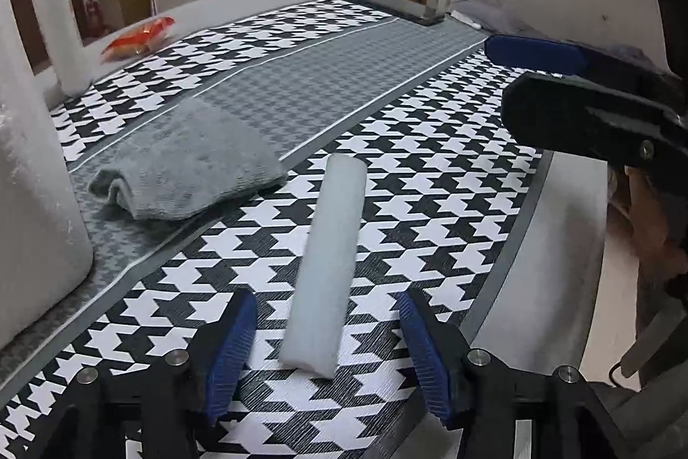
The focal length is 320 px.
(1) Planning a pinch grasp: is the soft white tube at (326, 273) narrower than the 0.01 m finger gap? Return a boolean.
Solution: False
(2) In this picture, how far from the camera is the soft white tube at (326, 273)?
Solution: 12.9 cm
